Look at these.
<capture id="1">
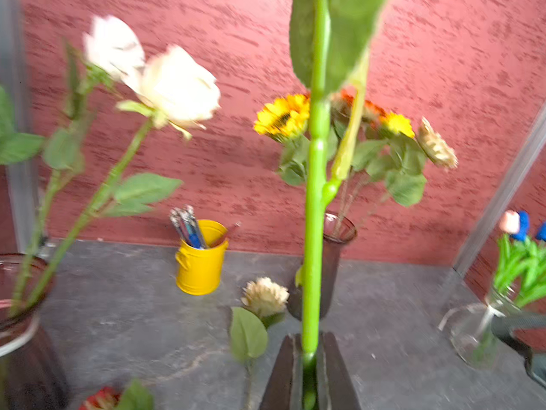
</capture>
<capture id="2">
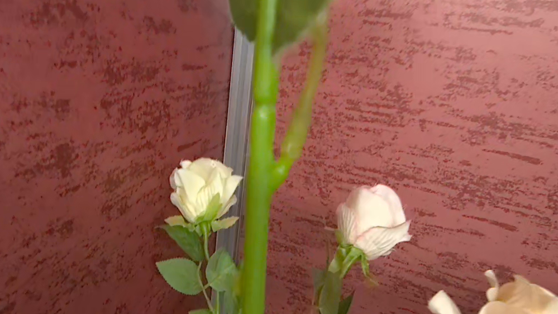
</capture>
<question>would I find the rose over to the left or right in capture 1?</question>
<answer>left</answer>
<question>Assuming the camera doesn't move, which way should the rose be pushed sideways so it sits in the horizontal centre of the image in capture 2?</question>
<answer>left</answer>
